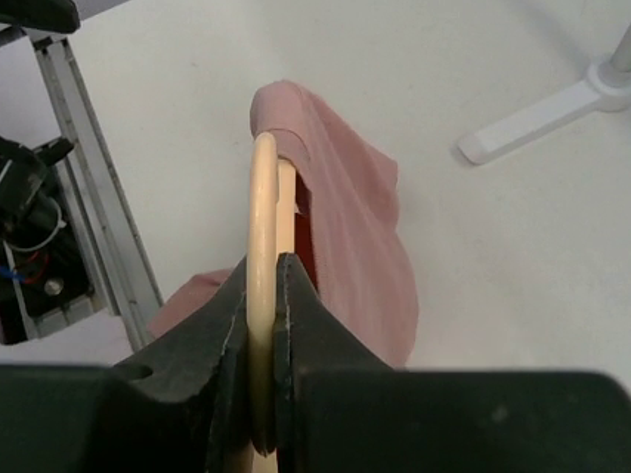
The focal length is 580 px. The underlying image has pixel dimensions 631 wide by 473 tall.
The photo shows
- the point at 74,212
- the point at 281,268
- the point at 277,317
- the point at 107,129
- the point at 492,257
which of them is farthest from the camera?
the point at 107,129

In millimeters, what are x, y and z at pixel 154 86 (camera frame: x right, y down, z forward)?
(-200, -186, 701)

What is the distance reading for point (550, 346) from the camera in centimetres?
53.1

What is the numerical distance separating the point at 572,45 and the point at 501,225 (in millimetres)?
251

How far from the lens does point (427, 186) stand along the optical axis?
607mm

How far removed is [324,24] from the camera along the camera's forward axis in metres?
0.713

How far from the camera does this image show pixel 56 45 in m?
0.761

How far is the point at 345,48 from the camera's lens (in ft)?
2.277

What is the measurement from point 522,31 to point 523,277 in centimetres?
30.8

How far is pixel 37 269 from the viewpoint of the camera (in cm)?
59.5

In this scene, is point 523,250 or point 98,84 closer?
point 523,250

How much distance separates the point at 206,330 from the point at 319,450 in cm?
6.2

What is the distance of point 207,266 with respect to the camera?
58.8 centimetres

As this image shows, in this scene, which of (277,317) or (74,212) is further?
(74,212)

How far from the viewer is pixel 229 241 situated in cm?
60.4

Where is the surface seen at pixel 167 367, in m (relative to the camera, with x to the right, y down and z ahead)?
(-0.019, 0.017, 0.075)

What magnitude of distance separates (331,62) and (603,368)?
434 millimetres

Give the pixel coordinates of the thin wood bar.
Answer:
(262, 204)
